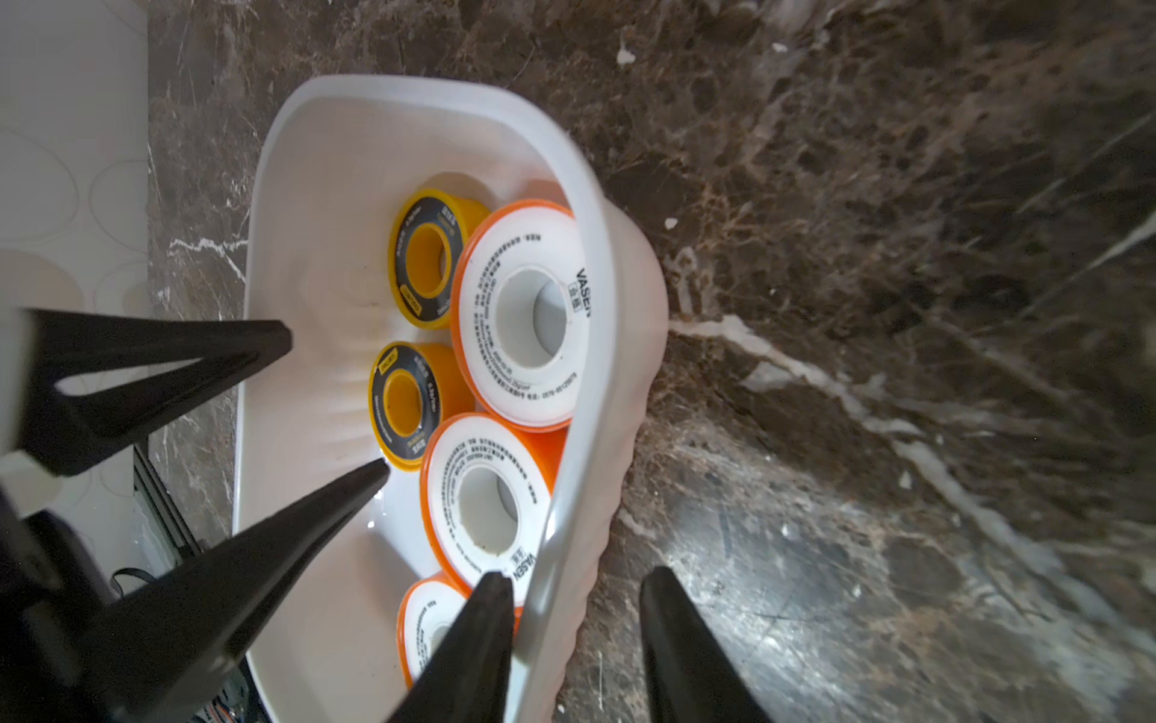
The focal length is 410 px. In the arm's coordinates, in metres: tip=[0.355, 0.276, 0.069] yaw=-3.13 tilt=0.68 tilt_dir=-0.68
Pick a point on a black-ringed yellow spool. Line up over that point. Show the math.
Black-ringed yellow spool: at (435, 224)
Where the gripper would land: (578, 590)
Offset right in the picture: about -0.091 m
Offset up in the picture: about 0.098 m
Picture right, in the arm's axes = (cos(yaw), sin(yaw)) = (cos(-3.13), sin(-3.13)) = (-1.000, -0.012)
Picture up, in the arm's axes = (-sin(yaw), cos(yaw)) = (0.012, -1.000)
Move = offset right * picture right + offset up * picture up = -0.091 * (-1.000, -0.012) + 0.098 * (0.012, -1.000) = (0.092, -0.097) m
Goal = tip + move = (0.355, 0.276) + (0.092, -0.097) = (0.447, 0.179) m
Distance to move = sqrt(0.092^2 + (-0.097)^2) = 0.134 m
Lined up before moving (within 0.02 m)? 0.134 >= 0.02, so no
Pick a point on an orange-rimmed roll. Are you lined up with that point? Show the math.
Orange-rimmed roll: at (512, 473)
Where the gripper would land: (578, 590)
Offset right in the picture: about -0.048 m
Offset up in the picture: about 0.010 m
Picture right, in the arm's axes = (cos(yaw), sin(yaw)) = (cos(-3.13), sin(-3.13)) = (-1.000, -0.012)
Picture up, in the arm's axes = (-sin(yaw), cos(yaw)) = (0.012, -1.000)
Move = offset right * picture right + offset up * picture up = -0.048 * (-1.000, -0.012) + 0.010 * (0.012, -1.000) = (0.048, -0.009) m
Goal = tip + move = (0.355, 0.276) + (0.048, -0.009) = (0.403, 0.267) m
Distance to move = sqrt(0.048^2 + (-0.009)^2) = 0.049 m
Lined up (within 0.02 m)? 0.049 >= 0.02, so no
